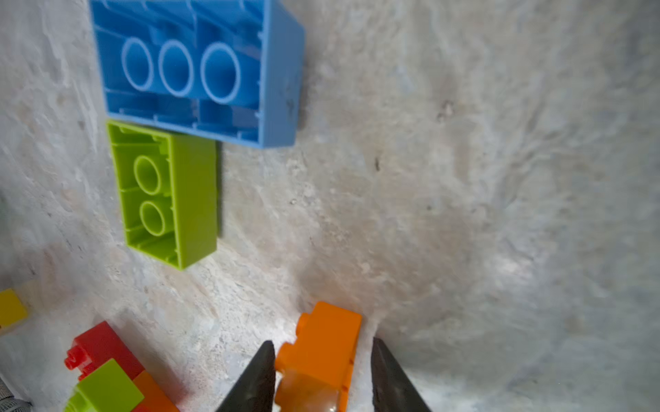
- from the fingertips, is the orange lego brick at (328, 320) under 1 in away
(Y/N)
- Y
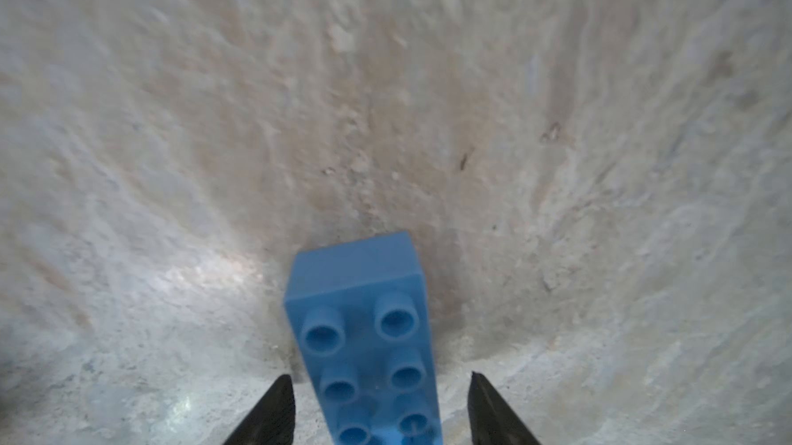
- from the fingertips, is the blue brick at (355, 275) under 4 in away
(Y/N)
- Y
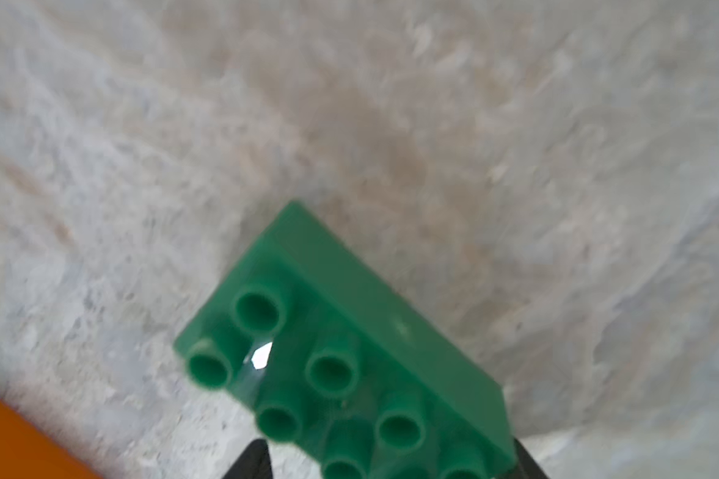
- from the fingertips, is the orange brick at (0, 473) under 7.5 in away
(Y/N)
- Y
